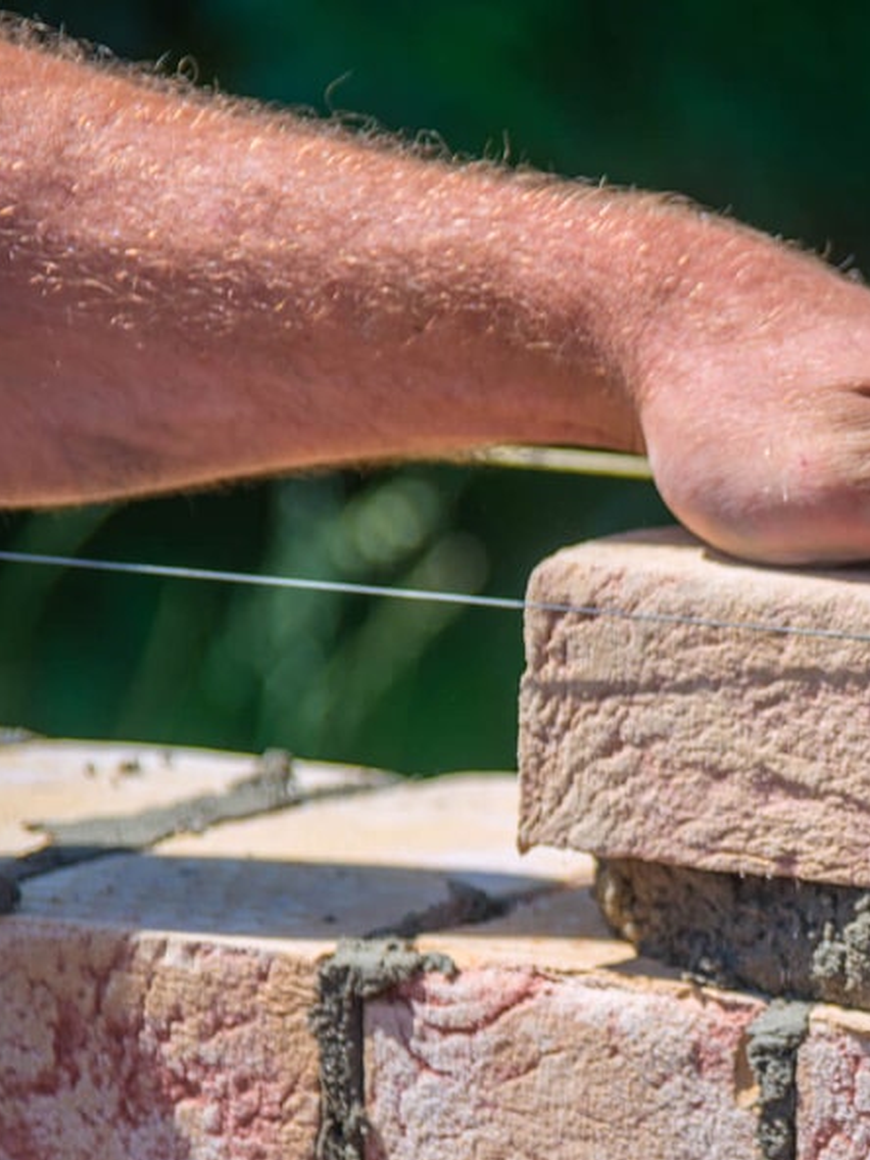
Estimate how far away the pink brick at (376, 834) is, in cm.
255.1
